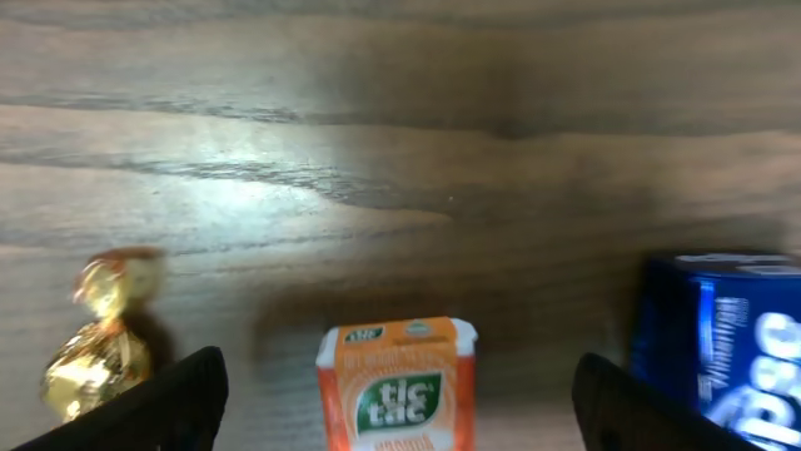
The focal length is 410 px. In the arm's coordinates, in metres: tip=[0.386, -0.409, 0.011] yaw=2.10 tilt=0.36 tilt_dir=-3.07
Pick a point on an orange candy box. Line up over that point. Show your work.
Orange candy box: at (401, 383)
Spot straight below the gripper: (392, 376)
Error right in the image ≈ 0.002 m
Error up in the image ≈ -0.002 m
Image right, in the arm's axes = (cos(yaw), sin(yaw)) = (cos(2.10), sin(2.10)) = (-0.505, 0.863)
Image up, in the arm's axes = (-sin(yaw), cos(yaw)) = (-0.863, -0.505)
Move = error right × image right + error up × image up = 0.002 × (-0.505, 0.863) + (-0.002) × (-0.863, -0.505) = (0.001, 0.003) m
Goal = tip + move = (0.386, -0.409) + (0.001, 0.003) = (0.387, -0.406) m
Length of the move = √(0.001² + 0.003²) = 0.003 m
Lined up before the move (within 0.02 m)? 0.003 < 0.02, so yes
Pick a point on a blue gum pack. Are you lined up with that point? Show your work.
Blue gum pack: at (725, 345)
Spot straight below the gripper: (392, 376)
Error right in the image ≈ 0.078 m
Error up in the image ≈ 0.007 m
Image right, in the arm's axes = (cos(yaw), sin(yaw)) = (cos(2.10), sin(2.10)) = (-0.505, 0.863)
Image up, in the arm's axes = (-sin(yaw), cos(yaw)) = (-0.863, -0.505)
Move = error right × image right + error up × image up = 0.078 × (-0.505, 0.863) + 0.007 × (-0.863, -0.505) = (-0.045, 0.064) m
Goal = tip + move = (0.386, -0.409) + (-0.045, 0.064) = (0.341, -0.345) m
Length of the move = √((-0.045)² + 0.064²) = 0.078 m
Lined up (within 0.02 m)? 0.078 ≥ 0.02, so no
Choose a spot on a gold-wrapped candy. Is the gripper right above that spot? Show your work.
Gold-wrapped candy: at (108, 332)
Spot straight below the gripper: (392, 376)
Error right in the image ≈ -0.073 m
Error up in the image ≈ 0.006 m
Image right, in the arm's axes = (cos(yaw), sin(yaw)) = (cos(2.10), sin(2.10)) = (-0.505, 0.863)
Image up, in the arm's axes = (-sin(yaw), cos(yaw)) = (-0.863, -0.505)
Move = error right × image right + error up × image up = -0.073 × (-0.505, 0.863) + 0.006 × (-0.863, -0.505) = (0.032, -0.066) m
Goal = tip + move = (0.386, -0.409) + (0.032, -0.066) = (0.418, -0.475) m
Length of the move = √(0.032² + (-0.066)²) = 0.073 m
Lined up (within 0.02 m)? 0.073 ≥ 0.02, so no
